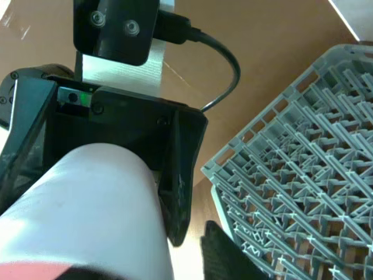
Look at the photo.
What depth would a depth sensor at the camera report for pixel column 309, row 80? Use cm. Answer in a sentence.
From the viewpoint of this photo, pixel column 309, row 80 is 65.2cm away.
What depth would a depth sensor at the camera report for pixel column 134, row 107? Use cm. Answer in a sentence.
From the viewpoint of this photo, pixel column 134, row 107 is 15.2cm away.
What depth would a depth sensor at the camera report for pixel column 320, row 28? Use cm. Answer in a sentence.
From the viewpoint of this photo, pixel column 320, row 28 is 70.8cm away.
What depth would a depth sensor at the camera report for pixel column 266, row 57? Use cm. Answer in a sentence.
From the viewpoint of this photo, pixel column 266, row 57 is 73.1cm away.
